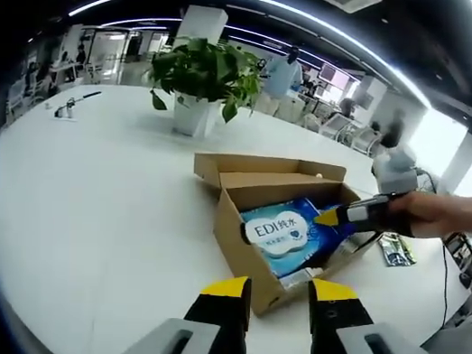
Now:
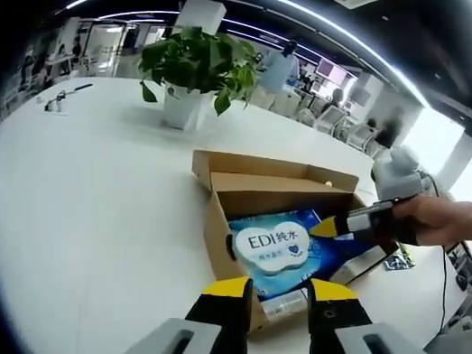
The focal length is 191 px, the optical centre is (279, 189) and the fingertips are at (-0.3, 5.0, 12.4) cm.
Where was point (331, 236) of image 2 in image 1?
[332, 225]
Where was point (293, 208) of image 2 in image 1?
[290, 198]
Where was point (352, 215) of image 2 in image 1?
[351, 206]
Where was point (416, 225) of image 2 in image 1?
[411, 217]
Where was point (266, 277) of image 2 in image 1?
[273, 260]
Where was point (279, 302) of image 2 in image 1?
[288, 280]
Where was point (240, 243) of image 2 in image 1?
[248, 232]
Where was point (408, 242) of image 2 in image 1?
[403, 233]
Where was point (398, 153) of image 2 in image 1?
[395, 151]
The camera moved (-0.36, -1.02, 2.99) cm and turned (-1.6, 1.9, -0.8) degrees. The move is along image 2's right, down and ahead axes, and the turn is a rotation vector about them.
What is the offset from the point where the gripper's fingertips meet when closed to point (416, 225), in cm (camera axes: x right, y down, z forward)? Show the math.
Match in image 1: (411, 217)
Lens distortion: too large to triangulate
Depth ≈ 20.7 cm
Right of the camera ≈ 18.5 cm
Down from the camera ≈ 4.8 cm
From the fingertips = (right, down, depth) − fingertips = (18.5, 4.8, 20.7) − (-0.3, 5.0, 12.4) = (18.8, -0.2, 8.3) cm
Would closing now pinch that exact spot? no
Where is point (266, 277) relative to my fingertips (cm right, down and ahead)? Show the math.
Match in image 1: (273, 260)
Lens distortion: too large to triangulate
Depth ≈ 21.3 cm
Right of the camera ≈ -1.6 cm
Down from the camera ≈ 10.6 cm
From the fingertips = (right, down, depth) − fingertips = (-1.6, 10.6, 21.3) − (-0.3, 5.0, 12.4) = (-1.3, 5.6, 8.9) cm
Would closing now pinch that exact spot? no
